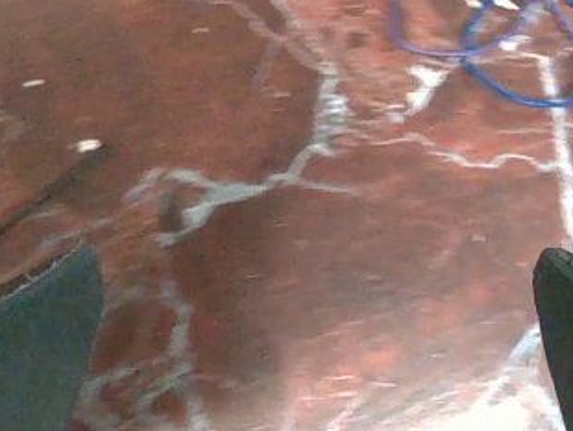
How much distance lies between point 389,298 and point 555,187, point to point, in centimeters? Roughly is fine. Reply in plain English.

Best guess: 8 centimetres.

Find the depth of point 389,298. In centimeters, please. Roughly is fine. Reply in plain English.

Depth: 24 centimetres.

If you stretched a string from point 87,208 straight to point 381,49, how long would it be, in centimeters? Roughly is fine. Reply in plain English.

Approximately 11 centimetres.

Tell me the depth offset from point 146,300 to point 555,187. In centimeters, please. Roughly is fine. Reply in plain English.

Something like 4 centimetres.

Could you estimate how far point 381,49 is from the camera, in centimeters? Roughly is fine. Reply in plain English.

The camera is 25 centimetres from point 381,49.

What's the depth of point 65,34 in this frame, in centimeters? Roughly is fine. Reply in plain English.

Maybe 22 centimetres.

